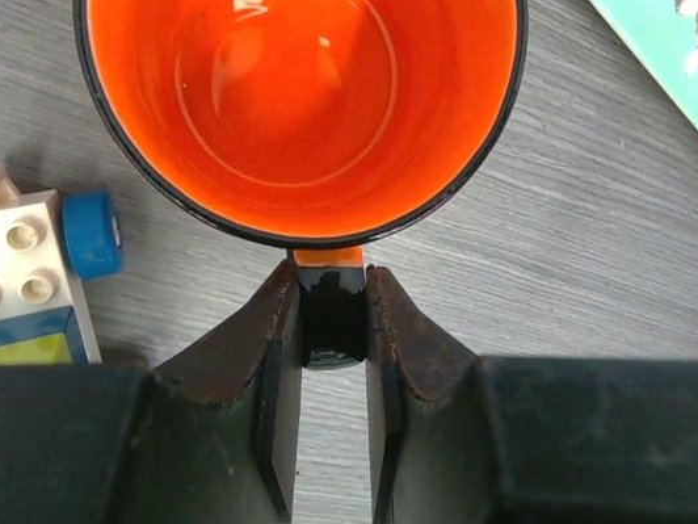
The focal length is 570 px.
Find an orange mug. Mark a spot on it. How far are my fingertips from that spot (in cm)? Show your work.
Where the fingertips would meet: at (331, 280), depth ≈ 14.9 cm
Orange mug: at (301, 24), depth ≈ 16.0 cm
Forward = object depth - fingertip depth = 16.0 - 14.9 = 1.1 cm
Right of the fingertips ≈ -0.9 cm
Down from the fingertips ≈ -7.1 cm
Distance = sqrt(forward^2 + right^2 + down^2) = sqrt(1.1^2 + (-0.9)^2 + (-7.1)^2) = 7.2 cm
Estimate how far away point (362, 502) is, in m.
0.251
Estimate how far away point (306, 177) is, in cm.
16.7
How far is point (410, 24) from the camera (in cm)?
15.2
